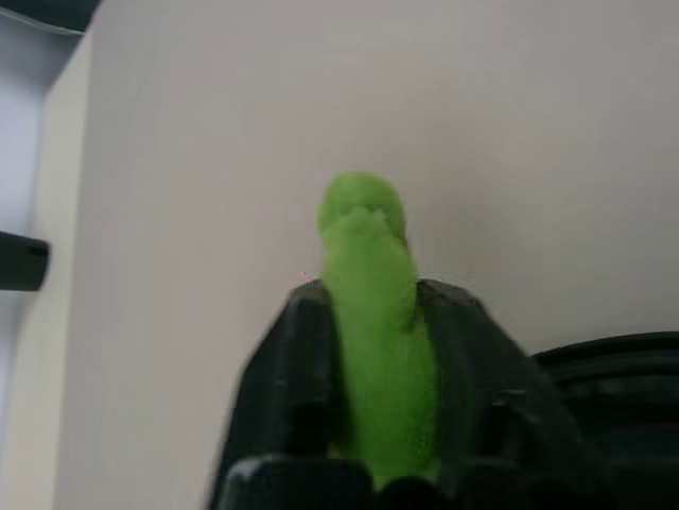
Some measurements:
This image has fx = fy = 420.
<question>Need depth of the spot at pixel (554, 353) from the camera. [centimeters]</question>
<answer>10.8 centimeters</answer>
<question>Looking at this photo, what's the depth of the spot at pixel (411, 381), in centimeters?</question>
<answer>7.1 centimeters</answer>
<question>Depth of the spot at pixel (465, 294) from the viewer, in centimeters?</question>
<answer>8.4 centimeters</answer>
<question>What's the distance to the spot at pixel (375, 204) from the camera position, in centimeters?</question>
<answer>9.6 centimeters</answer>
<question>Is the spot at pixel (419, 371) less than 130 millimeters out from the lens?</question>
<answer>Yes</answer>
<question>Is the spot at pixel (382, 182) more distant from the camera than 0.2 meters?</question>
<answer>No</answer>
